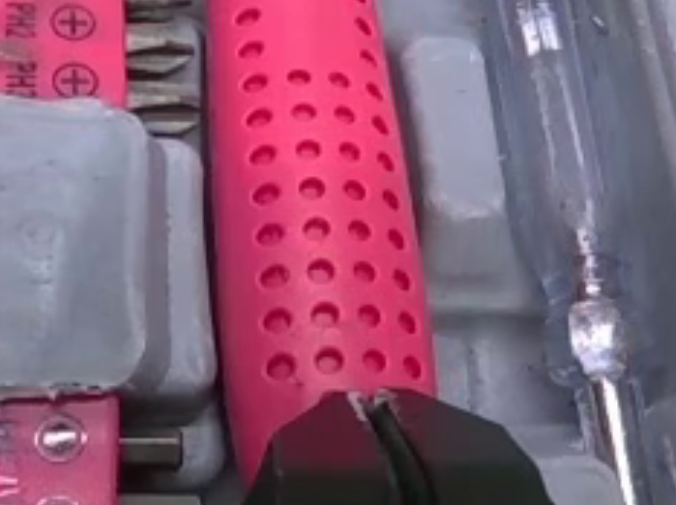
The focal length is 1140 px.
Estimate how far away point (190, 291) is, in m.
0.11
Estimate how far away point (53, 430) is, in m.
0.10
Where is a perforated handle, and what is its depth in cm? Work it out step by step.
Location: (303, 114)
Opposite edges: (209, 130), (394, 110)
Size in the image = sqrt((394 - 209)^2 + (130 - 110)^2) = 186 px
Physical size: about 2.0 cm
Distance = focal length * physical size / size in the image = 1140 * 2.0 / 186 = 12.3 cm
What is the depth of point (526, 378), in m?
0.12
